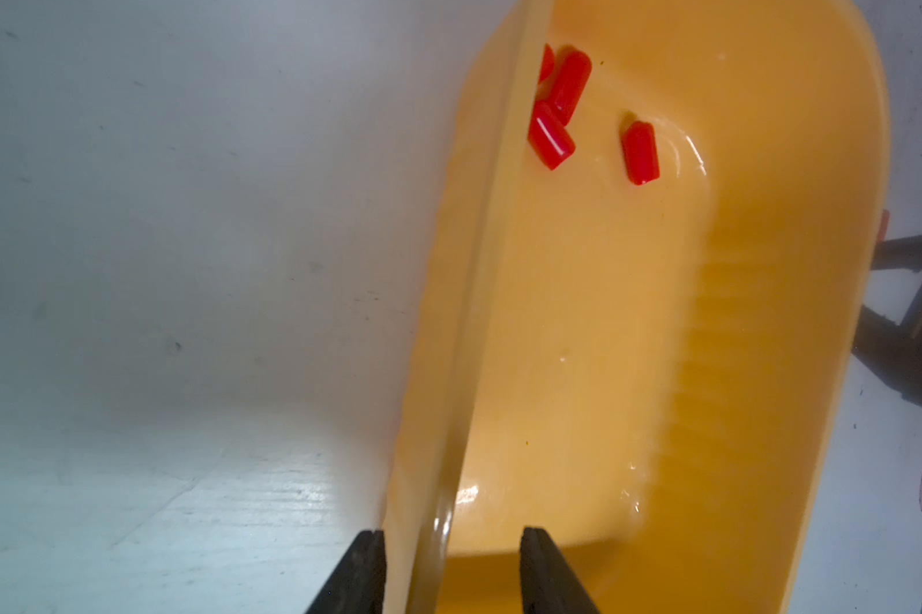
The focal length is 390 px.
Q1. Quick one: in the hand's frame, is the shallow yellow-orange plastic tray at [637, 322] up or down from the tool line, and how far? Measure in cm.
A1. up 0.7 centimetres

Q2. If we only count the gripper's forward direction, how far is the shallow yellow-orange plastic tray from the fingertips? Measure in cm.
A2. about 10.4 centimetres

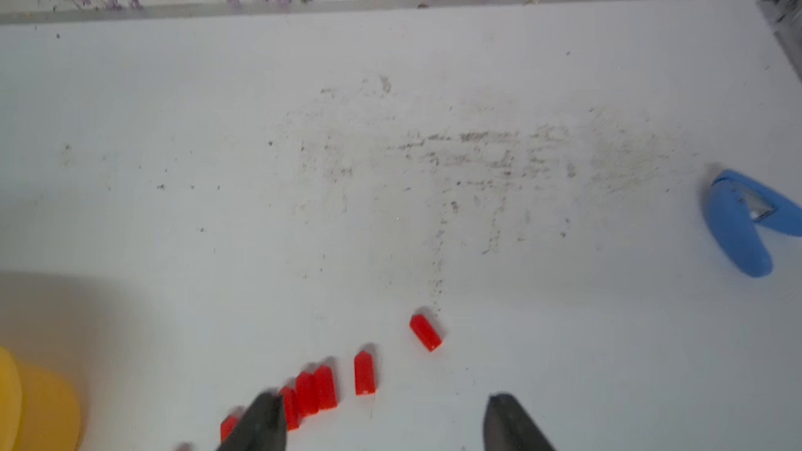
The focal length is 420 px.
Q3. If we only count the gripper's forward direction, how far is the blue clip from the fingertips? Measure in cm.
A3. about 18.6 centimetres

